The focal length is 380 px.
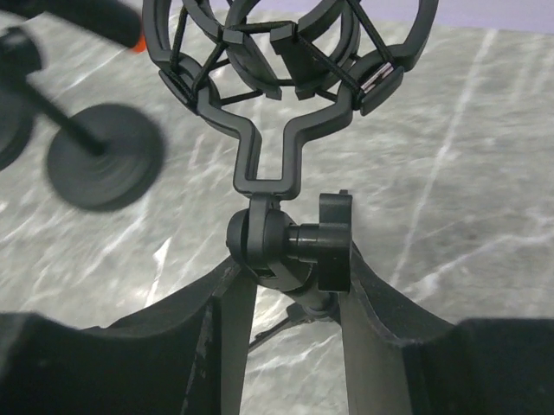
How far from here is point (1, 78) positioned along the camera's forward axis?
0.267 metres

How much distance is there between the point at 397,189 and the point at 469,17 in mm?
205

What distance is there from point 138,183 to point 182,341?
1.055ft

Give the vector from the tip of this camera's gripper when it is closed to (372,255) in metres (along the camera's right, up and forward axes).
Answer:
(0.074, -0.023, 0.165)

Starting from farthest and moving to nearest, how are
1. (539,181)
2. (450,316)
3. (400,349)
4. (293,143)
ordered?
(539,181)
(450,316)
(293,143)
(400,349)

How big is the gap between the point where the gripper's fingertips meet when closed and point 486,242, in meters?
0.226

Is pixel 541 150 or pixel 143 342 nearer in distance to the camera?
pixel 143 342

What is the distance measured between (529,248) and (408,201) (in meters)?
0.106

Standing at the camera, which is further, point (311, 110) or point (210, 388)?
point (311, 110)

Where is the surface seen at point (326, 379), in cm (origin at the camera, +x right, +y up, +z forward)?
(3.9, -13.3, 28.9)

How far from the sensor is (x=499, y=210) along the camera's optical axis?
0.307m

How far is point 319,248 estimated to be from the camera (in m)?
0.113

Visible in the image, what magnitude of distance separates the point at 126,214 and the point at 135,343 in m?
0.341

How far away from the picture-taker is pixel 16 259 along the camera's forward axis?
1.213 ft

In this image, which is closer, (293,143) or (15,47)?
(293,143)

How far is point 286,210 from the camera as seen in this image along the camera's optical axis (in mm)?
340

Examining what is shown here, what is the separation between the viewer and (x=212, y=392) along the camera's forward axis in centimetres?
8.2

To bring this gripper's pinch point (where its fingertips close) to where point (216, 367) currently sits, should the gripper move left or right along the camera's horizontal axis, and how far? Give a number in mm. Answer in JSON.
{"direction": "left", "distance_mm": 21}

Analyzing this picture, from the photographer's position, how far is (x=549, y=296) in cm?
27.8

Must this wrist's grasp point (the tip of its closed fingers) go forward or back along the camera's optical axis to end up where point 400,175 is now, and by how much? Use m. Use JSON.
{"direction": "forward", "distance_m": 0.183}

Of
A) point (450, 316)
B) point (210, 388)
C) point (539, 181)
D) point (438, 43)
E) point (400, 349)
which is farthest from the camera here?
point (438, 43)

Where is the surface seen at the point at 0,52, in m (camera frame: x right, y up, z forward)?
(-0.174, 0.099, 0.252)

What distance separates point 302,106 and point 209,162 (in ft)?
0.350

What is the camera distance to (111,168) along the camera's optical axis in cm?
36.6

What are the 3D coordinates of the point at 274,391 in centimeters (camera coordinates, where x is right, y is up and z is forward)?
(-0.1, -14.3, 29.3)

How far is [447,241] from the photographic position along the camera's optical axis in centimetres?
30.7
